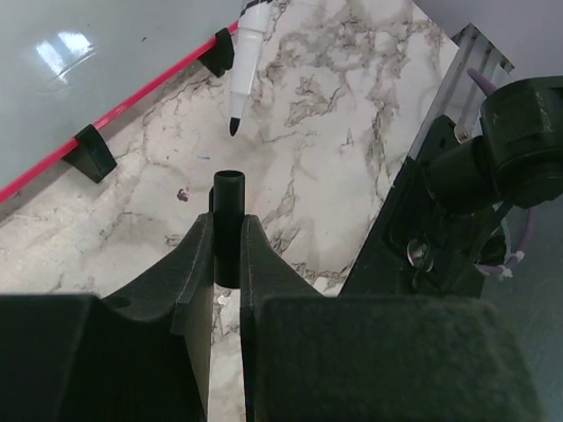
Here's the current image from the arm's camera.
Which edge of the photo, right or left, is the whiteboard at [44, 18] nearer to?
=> left
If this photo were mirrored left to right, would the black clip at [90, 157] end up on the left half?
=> no
